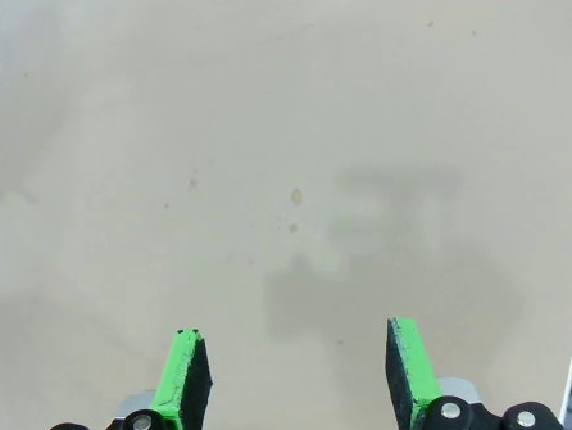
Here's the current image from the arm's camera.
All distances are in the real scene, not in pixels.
spatial distance the point at (x=158, y=349) to the point at (x=4, y=87): 27.6 centimetres
less depth (the point at (x=520, y=67) vs the point at (x=4, y=87)): The point at (x=520, y=67)
the point at (x=353, y=311) z-depth: 32.8 centimetres
camera-to-point at (x=440, y=140) distance: 32.0 centimetres
3D dist the point at (x=440, y=140) to the point at (x=520, y=67): 9.0 centimetres
